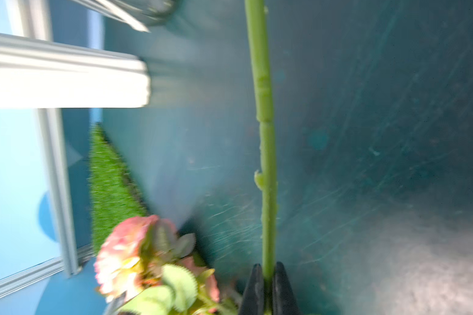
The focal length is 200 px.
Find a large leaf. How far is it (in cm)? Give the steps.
Position in the image: (177, 277)
Edges: (172, 264), (190, 306)
Apparent span = sqrt((190 - 172)**2 + (306 - 264)**2) = 46 px
True span ~ 4.1 cm
Depth = focal length * true span / apparent span = 200 * 4.1 / 46 = 17.8 cm
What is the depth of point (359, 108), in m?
0.109
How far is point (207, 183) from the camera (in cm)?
21.0
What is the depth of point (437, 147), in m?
0.091
